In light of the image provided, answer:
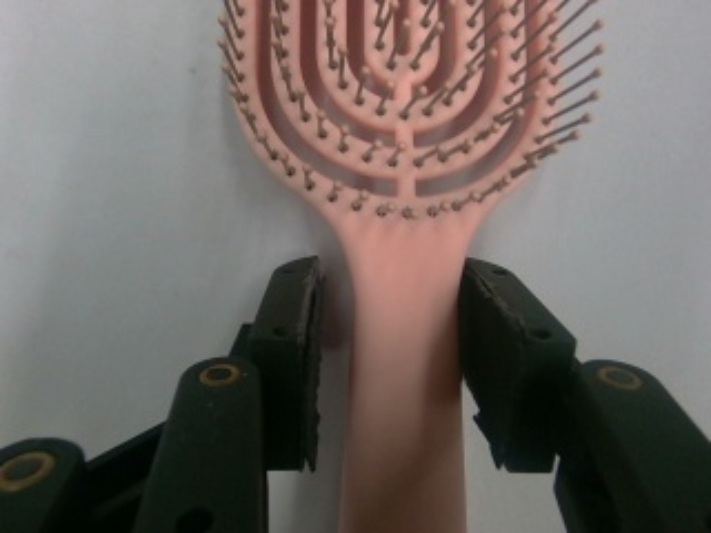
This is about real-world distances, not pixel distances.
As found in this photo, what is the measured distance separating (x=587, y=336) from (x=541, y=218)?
0.03 m

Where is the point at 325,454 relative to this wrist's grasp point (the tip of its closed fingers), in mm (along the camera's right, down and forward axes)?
(-15, 37, 1)

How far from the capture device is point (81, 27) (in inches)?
4.38

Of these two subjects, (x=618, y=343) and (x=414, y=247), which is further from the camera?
(x=618, y=343)

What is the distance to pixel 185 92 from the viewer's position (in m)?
0.11

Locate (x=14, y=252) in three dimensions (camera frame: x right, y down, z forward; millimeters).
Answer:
(-81, -3, 113)

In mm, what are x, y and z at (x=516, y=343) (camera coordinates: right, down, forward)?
(23, 11, 70)

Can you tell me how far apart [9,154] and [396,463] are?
11.1cm

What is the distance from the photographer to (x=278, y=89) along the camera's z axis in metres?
0.09

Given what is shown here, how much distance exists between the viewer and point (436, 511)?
3.10 inches

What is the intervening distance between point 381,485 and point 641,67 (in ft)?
0.36

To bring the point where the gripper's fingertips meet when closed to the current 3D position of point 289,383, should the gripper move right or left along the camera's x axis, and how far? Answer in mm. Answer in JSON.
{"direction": "left", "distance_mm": 17}

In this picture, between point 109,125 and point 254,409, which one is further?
point 109,125

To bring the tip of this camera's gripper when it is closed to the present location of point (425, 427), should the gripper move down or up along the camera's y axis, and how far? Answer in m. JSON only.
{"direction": "down", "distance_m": 0.019}

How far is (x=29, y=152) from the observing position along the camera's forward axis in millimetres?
112

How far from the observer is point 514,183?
84mm

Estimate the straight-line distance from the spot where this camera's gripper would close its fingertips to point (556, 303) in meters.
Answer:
0.04

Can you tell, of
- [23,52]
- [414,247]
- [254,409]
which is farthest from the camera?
[23,52]

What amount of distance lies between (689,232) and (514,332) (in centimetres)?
7.6

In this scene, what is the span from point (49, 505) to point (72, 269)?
0.256 ft

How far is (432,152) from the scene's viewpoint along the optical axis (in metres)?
0.08

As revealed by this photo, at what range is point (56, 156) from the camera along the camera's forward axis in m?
0.11

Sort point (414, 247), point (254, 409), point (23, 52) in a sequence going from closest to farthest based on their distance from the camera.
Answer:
point (254, 409) → point (414, 247) → point (23, 52)

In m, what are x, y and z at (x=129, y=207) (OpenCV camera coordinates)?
(-0.054, -0.014, 0.113)

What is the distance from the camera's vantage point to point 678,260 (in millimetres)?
117
